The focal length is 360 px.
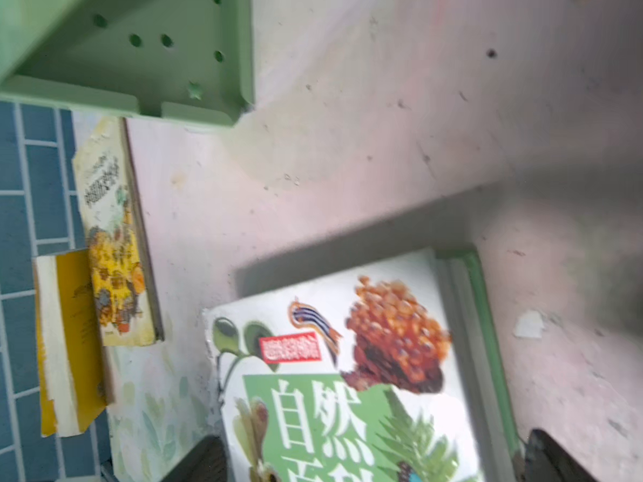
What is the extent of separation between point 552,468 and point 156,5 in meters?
0.245

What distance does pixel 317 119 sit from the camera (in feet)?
0.641

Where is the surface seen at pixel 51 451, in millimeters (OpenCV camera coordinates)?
(-378, 280, 571)

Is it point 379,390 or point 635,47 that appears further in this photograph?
point 379,390

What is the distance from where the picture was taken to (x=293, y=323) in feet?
0.595

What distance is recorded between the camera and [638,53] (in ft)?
0.318

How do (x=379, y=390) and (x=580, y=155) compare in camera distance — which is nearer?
(x=580, y=155)

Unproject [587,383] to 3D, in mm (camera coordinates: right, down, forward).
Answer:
(91, 46, 114)

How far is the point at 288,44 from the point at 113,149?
0.287 m

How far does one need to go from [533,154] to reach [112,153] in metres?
0.418

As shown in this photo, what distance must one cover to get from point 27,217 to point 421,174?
23.18 inches

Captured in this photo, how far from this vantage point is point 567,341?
0.117 meters

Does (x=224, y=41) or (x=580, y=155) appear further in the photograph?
(x=224, y=41)

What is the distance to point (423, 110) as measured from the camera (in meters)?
0.150

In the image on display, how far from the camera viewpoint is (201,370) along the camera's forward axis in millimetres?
327

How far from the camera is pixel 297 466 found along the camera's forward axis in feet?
0.626

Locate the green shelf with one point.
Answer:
(65,15)

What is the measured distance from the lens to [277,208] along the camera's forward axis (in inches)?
8.97
